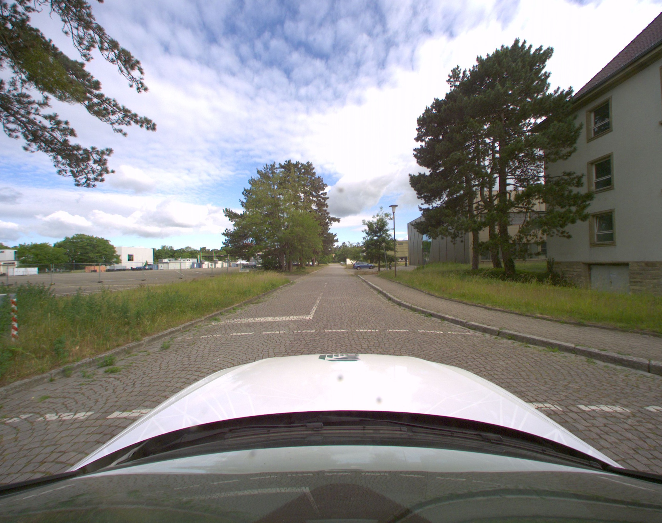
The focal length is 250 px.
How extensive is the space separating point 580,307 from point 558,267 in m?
17.2

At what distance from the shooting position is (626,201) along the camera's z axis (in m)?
14.6

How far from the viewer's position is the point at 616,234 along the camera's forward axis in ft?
49.6

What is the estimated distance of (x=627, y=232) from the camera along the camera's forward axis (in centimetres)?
1458

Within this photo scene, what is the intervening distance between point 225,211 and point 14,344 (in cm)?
4101

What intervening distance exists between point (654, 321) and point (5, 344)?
1131 cm

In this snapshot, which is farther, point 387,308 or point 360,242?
point 360,242

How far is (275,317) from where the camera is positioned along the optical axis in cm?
708

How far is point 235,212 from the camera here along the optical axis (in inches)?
1618

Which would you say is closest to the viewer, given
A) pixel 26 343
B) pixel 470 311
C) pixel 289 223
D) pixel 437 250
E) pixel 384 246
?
pixel 26 343

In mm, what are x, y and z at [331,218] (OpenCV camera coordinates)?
(-793, -7533, 45531)

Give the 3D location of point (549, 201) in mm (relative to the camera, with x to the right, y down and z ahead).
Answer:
(12058, -3256, 13974)

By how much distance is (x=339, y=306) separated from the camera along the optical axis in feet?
28.0

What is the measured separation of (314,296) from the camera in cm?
1129

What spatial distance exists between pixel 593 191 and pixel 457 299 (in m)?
16.0

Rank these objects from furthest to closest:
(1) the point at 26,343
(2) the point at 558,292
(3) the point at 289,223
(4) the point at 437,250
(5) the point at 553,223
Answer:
(4) the point at 437,250 → (3) the point at 289,223 → (5) the point at 553,223 → (2) the point at 558,292 → (1) the point at 26,343

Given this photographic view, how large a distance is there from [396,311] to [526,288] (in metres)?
4.91

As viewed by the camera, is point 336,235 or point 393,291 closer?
point 393,291

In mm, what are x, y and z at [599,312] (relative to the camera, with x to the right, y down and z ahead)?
(6023, 1193, 5649)

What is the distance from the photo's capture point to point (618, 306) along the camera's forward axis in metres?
5.69

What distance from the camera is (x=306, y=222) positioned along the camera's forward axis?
3157cm

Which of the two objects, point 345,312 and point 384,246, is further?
point 384,246

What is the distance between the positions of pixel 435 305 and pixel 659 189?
614 inches
